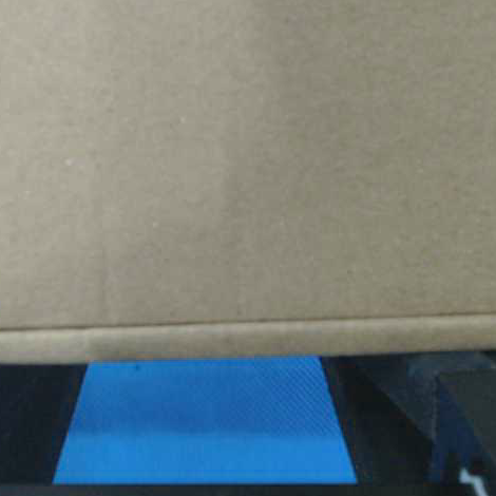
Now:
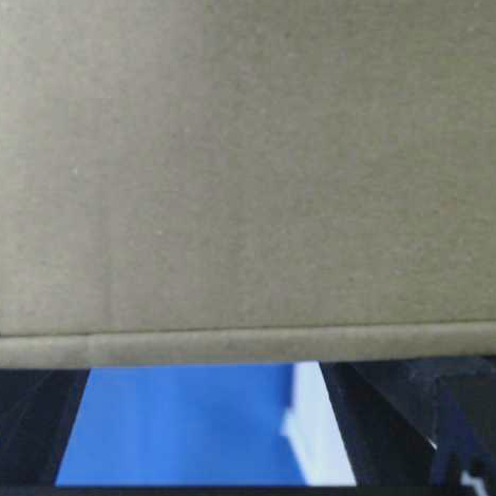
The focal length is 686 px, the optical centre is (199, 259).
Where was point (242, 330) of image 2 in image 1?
moved
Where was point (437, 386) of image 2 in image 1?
on the gripper
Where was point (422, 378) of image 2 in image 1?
on the gripper
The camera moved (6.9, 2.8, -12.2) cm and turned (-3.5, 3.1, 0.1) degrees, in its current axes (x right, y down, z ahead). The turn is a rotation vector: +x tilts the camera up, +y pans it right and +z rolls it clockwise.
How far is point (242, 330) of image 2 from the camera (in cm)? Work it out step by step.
Match in image 1: it moved, so can't triangulate
Depth by eye: about 9.3 cm
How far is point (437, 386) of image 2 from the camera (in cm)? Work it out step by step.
Match in image 1: it moves with the camera, so can't triangulate
Depth by eye: about 8.8 cm
